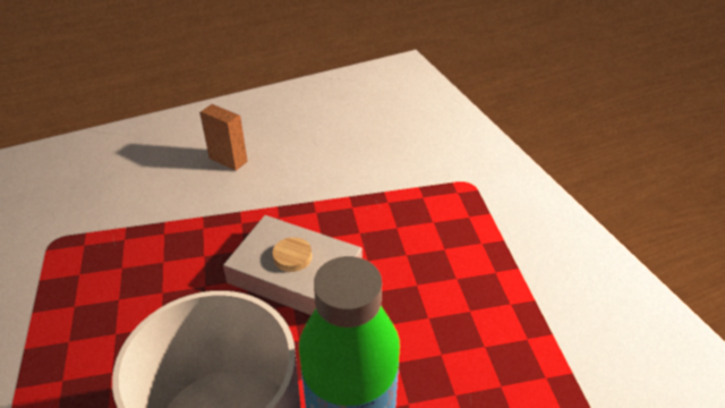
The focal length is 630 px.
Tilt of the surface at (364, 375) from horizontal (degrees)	69
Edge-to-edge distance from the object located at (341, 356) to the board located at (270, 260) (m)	0.070
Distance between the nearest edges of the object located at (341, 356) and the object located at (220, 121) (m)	0.256
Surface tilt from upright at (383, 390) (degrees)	0
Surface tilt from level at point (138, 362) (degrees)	90
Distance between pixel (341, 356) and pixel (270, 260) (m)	0.192
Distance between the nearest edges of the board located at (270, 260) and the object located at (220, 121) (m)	0.085
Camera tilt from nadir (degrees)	47
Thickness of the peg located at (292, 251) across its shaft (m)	0.028
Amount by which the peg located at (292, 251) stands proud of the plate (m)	0.007
